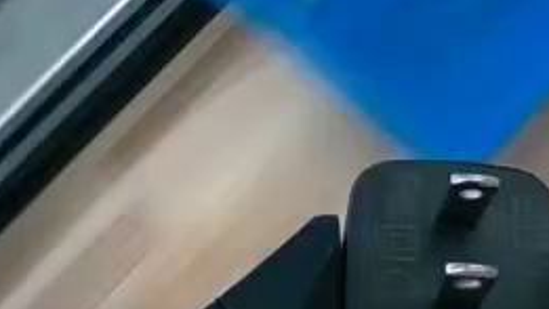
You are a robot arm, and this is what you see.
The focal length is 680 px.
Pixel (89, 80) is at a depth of 26.9 centimeters.
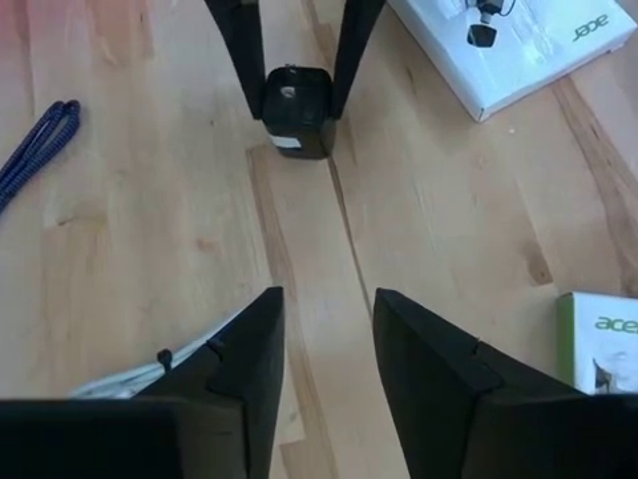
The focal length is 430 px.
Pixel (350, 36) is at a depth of 18.3 centimeters.
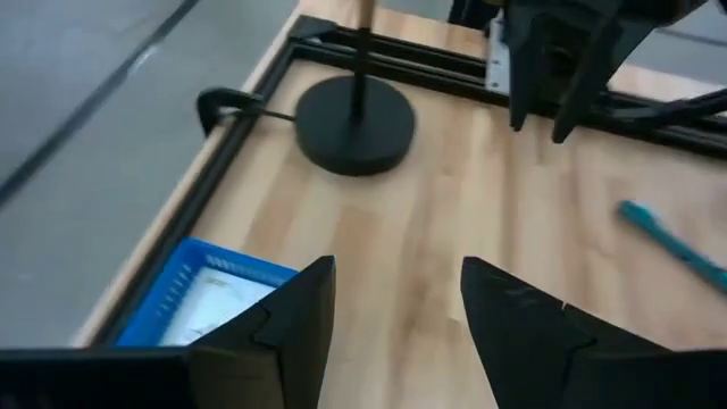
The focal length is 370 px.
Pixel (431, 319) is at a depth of 35.0 centimeters.
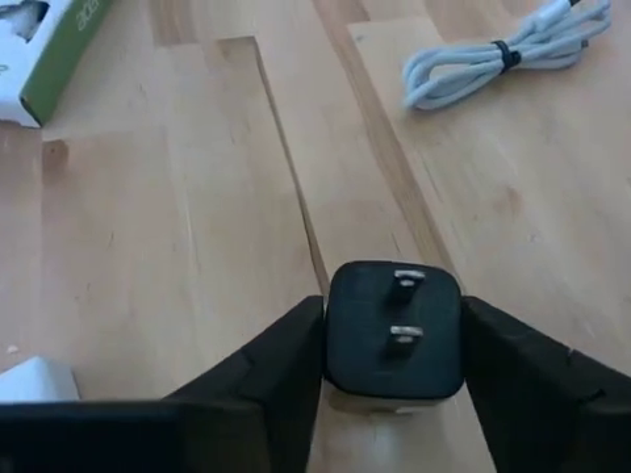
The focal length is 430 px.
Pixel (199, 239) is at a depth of 14.7 centimeters.
